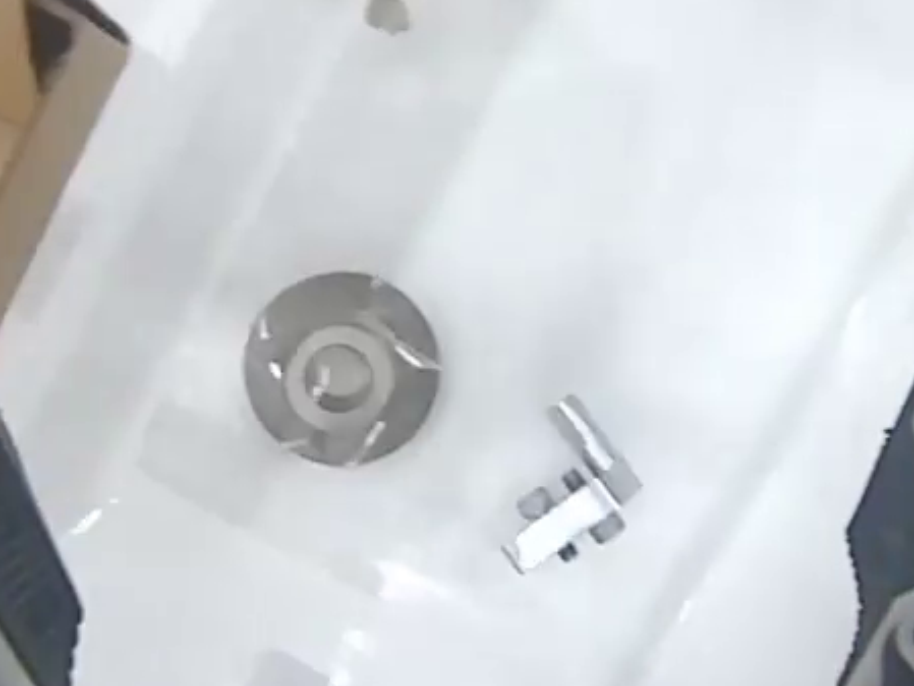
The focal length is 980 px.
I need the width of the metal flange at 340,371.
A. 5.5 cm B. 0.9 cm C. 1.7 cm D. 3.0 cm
A.

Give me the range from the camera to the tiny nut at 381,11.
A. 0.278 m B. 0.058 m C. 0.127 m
A.

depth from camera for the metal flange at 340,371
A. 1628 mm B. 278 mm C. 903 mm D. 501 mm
B.

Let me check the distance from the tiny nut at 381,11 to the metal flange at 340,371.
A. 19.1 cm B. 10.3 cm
B.

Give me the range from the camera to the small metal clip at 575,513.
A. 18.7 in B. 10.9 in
B.

